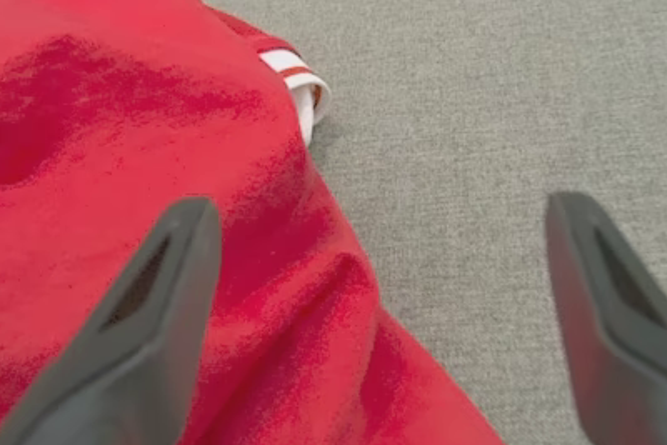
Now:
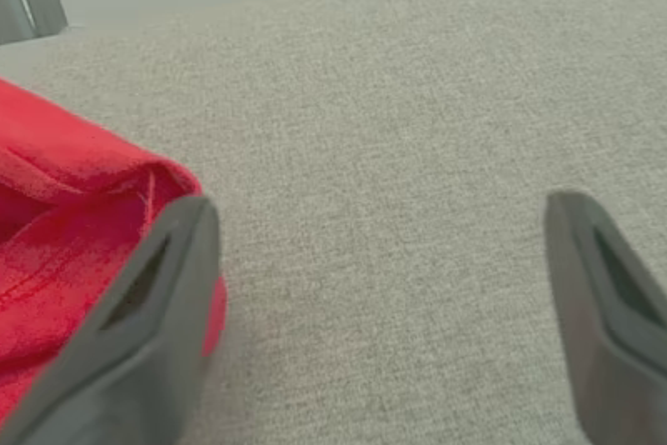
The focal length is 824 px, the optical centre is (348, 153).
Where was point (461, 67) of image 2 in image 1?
out of view
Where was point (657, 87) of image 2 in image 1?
out of view
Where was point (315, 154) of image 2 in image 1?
out of view
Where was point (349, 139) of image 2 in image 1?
out of view
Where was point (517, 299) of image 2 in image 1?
out of view
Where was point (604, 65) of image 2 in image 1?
out of view
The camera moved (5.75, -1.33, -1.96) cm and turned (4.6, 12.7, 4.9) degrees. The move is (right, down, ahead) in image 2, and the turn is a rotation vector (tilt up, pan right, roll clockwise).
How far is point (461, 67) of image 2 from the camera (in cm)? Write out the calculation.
In image 1: out of view, so can't triangulate
Depth by eye ≈ 36.5 cm
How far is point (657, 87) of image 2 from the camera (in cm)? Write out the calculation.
In image 1: out of view, so can't triangulate
Depth by eye ≈ 34.0 cm
